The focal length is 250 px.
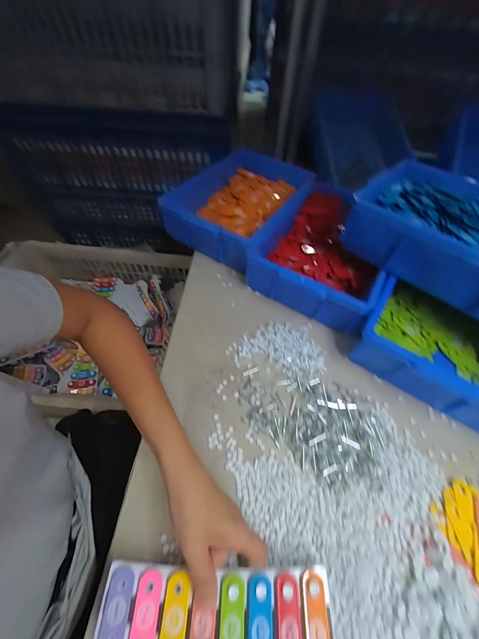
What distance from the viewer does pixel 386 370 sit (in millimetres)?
404

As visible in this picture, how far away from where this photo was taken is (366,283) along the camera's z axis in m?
0.51

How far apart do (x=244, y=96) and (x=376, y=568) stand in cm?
167.4

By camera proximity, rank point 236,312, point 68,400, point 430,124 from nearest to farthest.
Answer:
point 236,312
point 68,400
point 430,124

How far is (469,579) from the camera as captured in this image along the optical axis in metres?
0.28

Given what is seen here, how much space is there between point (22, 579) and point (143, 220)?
111.8 centimetres

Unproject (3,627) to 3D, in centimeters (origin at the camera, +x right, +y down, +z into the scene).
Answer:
(-21.3, 27.7, 22.2)

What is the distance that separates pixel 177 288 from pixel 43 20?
815mm

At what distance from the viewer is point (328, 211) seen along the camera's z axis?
58.0cm

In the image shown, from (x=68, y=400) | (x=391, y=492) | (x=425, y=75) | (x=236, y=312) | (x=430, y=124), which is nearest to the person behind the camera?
(x=391, y=492)

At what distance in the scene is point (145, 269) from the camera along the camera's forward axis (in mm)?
1049

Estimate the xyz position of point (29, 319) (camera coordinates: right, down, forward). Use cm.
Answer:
(-22.3, 0.0, 26.1)

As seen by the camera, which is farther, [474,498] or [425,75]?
[425,75]

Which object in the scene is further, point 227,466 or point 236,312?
point 236,312

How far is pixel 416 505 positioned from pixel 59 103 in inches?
50.75

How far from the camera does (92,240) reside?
1214 mm

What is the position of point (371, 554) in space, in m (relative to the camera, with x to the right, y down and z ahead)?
(0.157, 0.279, 0.294)

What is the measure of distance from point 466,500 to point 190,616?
14.37 inches

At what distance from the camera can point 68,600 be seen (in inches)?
11.91

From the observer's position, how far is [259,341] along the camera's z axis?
0.46 metres

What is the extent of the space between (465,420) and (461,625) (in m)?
0.23

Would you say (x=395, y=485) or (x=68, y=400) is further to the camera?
(x=68, y=400)

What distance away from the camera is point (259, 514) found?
31.3 centimetres
